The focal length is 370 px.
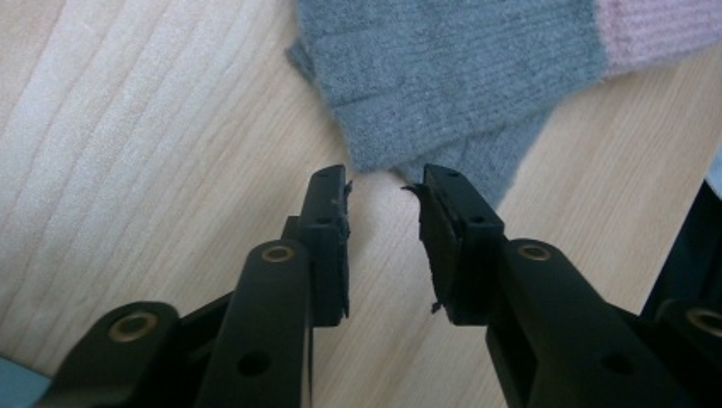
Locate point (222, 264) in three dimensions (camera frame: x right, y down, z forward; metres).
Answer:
(-0.046, 0.020, 0.123)

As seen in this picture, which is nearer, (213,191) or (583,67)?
(213,191)

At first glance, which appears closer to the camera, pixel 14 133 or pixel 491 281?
pixel 491 281

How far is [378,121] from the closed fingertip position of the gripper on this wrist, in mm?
35

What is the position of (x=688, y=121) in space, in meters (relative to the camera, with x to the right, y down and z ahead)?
(0.149, -0.038, 0.167)

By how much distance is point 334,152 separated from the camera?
132 mm

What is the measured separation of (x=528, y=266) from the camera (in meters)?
0.07

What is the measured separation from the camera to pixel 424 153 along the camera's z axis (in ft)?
0.44

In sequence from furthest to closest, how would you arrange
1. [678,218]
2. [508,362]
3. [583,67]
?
[678,218], [583,67], [508,362]

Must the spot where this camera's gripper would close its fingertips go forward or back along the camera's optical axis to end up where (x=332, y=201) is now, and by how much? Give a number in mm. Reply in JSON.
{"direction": "back", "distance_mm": 22}

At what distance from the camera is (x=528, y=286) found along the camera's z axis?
0.214 ft

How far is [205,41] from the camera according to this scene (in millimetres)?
124

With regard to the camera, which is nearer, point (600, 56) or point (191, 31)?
point (191, 31)

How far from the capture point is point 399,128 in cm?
12.9

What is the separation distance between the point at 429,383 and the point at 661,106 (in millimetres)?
158

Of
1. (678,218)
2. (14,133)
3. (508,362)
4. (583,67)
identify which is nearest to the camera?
(508,362)

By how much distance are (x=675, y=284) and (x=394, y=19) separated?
7.27 inches

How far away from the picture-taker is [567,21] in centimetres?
14.4

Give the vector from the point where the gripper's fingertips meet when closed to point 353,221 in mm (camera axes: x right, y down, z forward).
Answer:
(-13, 4, 21)

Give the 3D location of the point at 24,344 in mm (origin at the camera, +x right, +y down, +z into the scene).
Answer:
(-101, 42, 110)

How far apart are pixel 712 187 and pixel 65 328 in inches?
11.07

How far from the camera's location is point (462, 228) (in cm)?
8.0

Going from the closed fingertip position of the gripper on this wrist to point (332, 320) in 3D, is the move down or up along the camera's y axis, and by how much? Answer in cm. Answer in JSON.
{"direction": "down", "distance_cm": 2.5}

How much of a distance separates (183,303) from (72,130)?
6.5 cm

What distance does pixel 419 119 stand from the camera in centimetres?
13.1

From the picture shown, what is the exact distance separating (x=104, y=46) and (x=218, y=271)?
8.1 cm

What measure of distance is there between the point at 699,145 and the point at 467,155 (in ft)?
0.39
